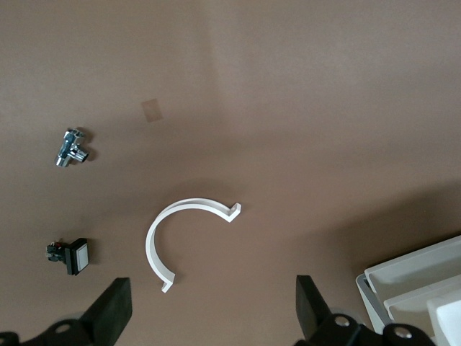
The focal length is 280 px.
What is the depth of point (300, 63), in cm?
38.4
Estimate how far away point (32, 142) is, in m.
0.412
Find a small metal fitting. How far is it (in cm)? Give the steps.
Position in the image: (70, 146)
Edges: (62, 145), (87, 154)
Span in the image = √((87 - 62)² + (154 - 145)²) = 27 px
Actual span ≈ 3.7 cm
Distance = focal length × actual span / span in the image = 280 × 3.7 / 27 = 38.4 cm
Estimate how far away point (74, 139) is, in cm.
40.0
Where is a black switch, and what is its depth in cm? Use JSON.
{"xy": [69, 256], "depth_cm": 43.7}
